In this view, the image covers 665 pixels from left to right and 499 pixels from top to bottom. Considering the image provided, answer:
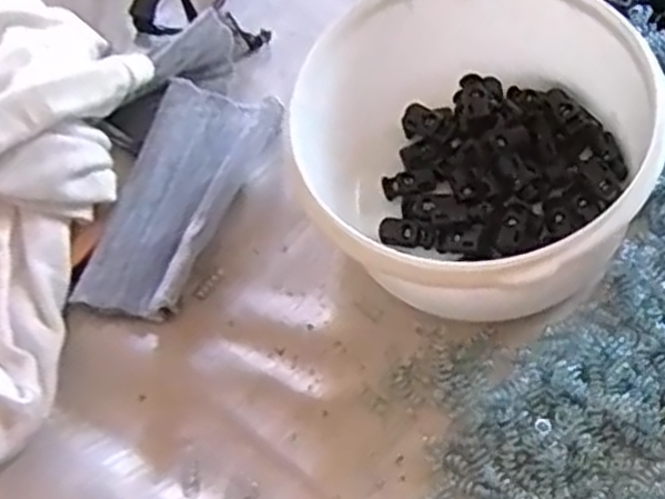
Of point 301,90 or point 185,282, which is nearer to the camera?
point 301,90

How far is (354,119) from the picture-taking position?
0.415 meters

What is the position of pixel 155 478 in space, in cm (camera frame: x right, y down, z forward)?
(-7.4, 10.3, 37.8)

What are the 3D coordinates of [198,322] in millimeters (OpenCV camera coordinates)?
(-60, 37, 412)

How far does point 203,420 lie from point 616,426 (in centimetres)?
19.0

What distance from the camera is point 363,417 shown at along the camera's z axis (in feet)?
1.197

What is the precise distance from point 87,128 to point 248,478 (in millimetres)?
187

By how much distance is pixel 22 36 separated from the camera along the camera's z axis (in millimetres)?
452

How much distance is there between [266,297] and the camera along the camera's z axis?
40.7 centimetres

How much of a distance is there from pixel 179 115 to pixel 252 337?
0.127 meters

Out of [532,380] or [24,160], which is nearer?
[532,380]

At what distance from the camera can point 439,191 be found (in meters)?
0.407

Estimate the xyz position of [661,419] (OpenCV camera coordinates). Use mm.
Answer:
(141, 73, 316)

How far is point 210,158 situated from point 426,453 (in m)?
0.194

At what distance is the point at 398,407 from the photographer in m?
0.362

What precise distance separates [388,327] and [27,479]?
0.169m

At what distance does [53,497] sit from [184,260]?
11.7cm

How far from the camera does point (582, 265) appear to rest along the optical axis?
35.1 cm

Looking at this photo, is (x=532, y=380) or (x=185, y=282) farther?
(x=185, y=282)

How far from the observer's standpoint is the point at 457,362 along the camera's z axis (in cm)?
35.9

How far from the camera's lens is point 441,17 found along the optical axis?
39.7cm
